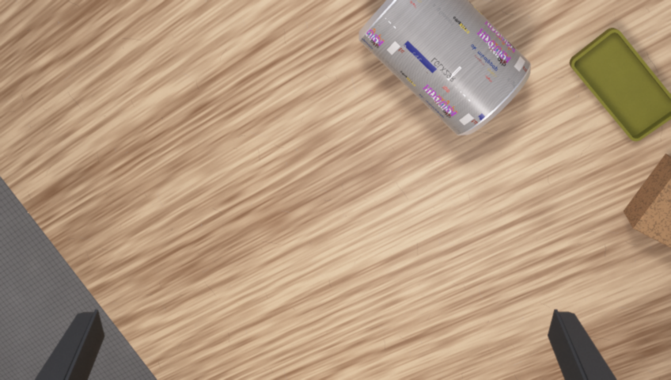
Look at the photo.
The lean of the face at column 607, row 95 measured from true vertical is 90°.
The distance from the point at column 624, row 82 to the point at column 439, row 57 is 0.158 m.
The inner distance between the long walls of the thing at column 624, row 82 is 0.037 m.
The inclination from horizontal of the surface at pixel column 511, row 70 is 46°.
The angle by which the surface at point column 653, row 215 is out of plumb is 90°.
